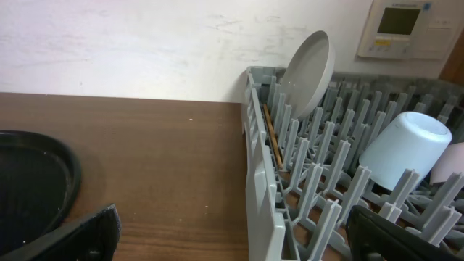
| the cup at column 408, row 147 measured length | 10 centimetres |
